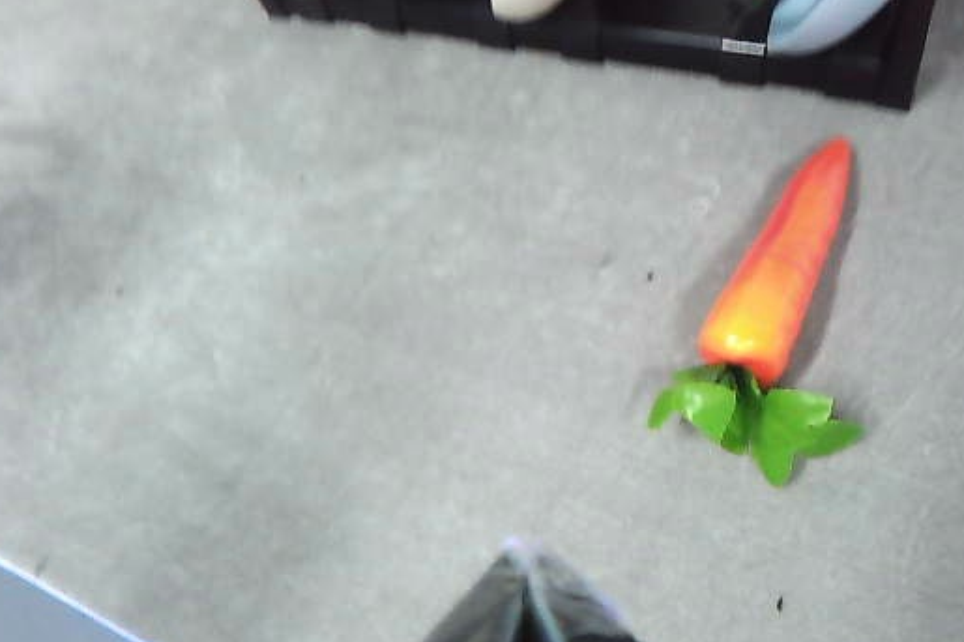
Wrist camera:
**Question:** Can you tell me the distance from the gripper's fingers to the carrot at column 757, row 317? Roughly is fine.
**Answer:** 10 inches

